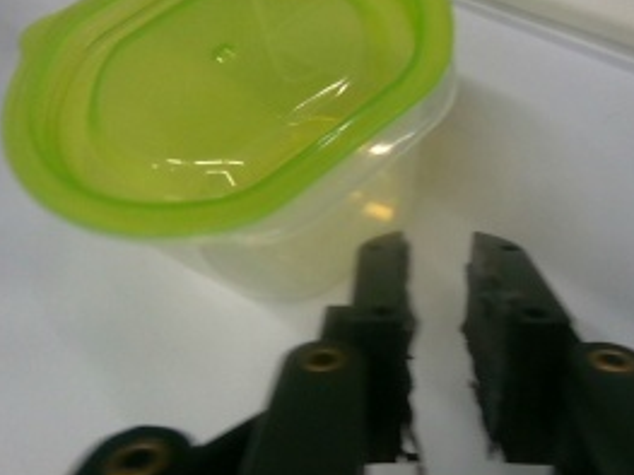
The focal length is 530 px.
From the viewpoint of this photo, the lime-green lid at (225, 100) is 150 millimeters away.
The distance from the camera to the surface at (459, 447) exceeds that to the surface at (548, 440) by 47 millimeters.
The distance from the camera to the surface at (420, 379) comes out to 133 millimeters.
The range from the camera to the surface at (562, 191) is 151 millimeters.
